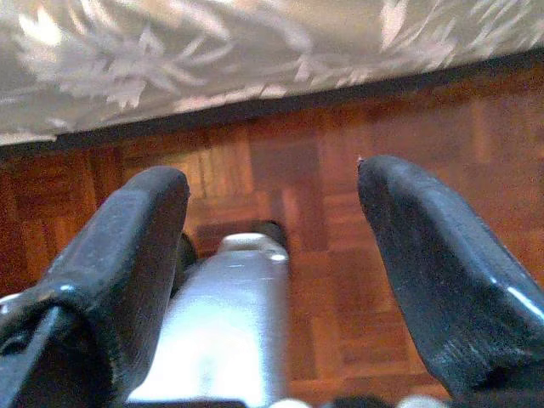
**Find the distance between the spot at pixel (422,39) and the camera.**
About 14.9 inches.

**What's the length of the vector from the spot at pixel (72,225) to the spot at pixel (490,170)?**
About 33.5 inches.

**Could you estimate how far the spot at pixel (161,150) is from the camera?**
About 26.7 inches.

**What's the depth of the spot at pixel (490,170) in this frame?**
About 25.6 inches.

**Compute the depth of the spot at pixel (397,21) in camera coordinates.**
About 13.4 inches.

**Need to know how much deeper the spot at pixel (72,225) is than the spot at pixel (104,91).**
About 13.0 inches.

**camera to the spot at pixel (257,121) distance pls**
About 26.0 inches.

